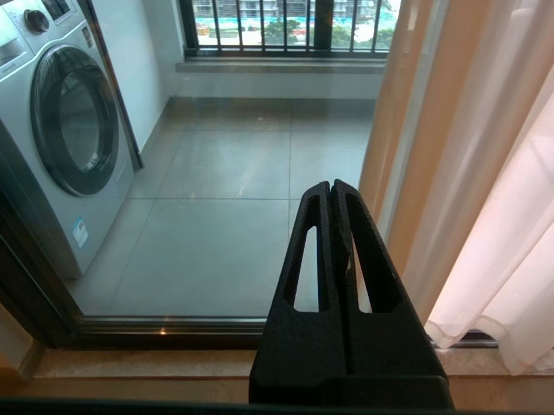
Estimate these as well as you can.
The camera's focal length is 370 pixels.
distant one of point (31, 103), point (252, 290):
Point (252, 290)
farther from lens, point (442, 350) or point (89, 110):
Point (89, 110)
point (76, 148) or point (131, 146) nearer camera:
Point (76, 148)
